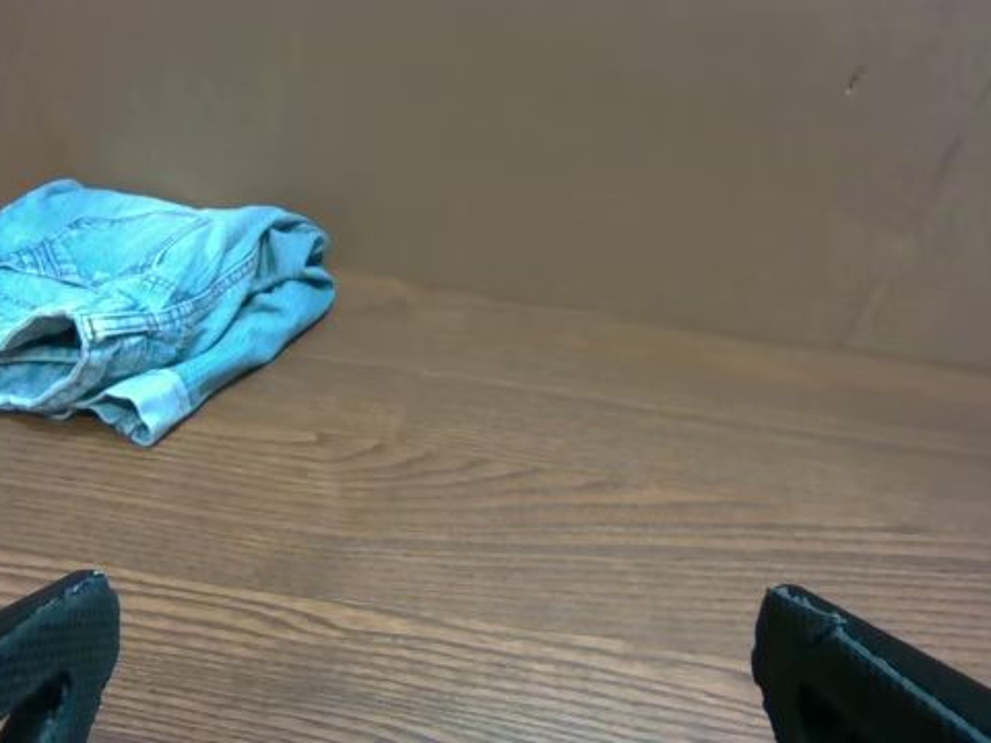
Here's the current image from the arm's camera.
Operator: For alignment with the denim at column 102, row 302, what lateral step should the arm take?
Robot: left by 18.3cm
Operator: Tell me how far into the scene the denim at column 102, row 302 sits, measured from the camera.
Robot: approximately 35.9cm
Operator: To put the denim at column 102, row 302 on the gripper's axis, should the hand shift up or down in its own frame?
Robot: down
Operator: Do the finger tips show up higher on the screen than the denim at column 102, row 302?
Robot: no
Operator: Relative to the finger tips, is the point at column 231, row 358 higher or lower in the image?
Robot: higher
